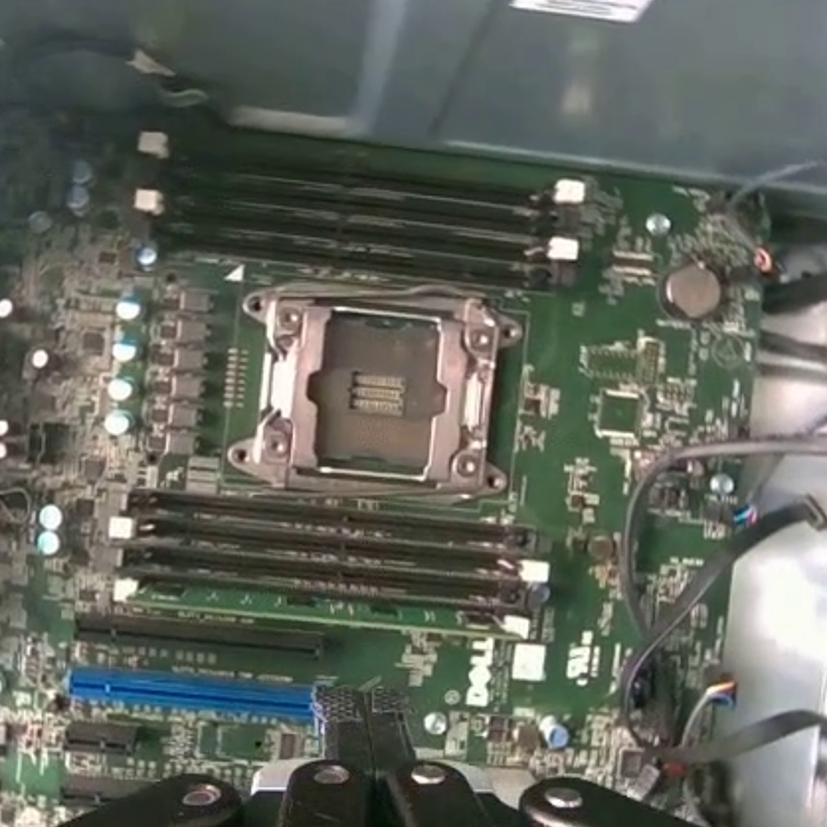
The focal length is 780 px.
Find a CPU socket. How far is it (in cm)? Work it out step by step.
Position in the image: (376, 388)
Edges: (261, 384), (491, 397)
Size in pixels = sqrt((491 - 261)^2 + (397 - 384)^2) = 230 px
Actual size: about 8.5 cm
Distance = focal length * actual size / size in pixels = 780 * 8.5 / 230 = 28.8 cm
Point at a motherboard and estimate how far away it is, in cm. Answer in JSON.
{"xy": [329, 402], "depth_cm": 29.1}
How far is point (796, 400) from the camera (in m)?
0.317
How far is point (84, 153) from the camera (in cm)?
29.0
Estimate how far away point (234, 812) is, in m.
0.097
